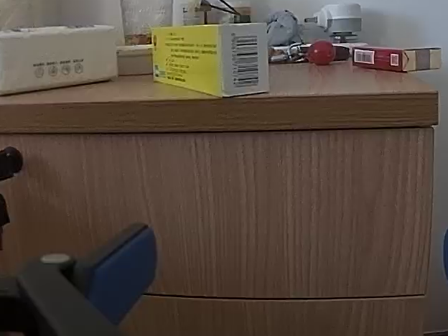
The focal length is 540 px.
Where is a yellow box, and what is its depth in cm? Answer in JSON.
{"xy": [210, 58], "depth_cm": 39.2}
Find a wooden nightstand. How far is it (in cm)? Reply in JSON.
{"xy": [278, 212], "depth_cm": 41.1}
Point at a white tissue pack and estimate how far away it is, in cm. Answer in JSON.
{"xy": [44, 68], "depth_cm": 47.2}
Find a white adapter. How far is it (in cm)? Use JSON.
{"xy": [337, 15], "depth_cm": 78.0}
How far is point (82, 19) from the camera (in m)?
0.847
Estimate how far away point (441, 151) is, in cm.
88.3
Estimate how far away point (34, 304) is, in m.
0.074
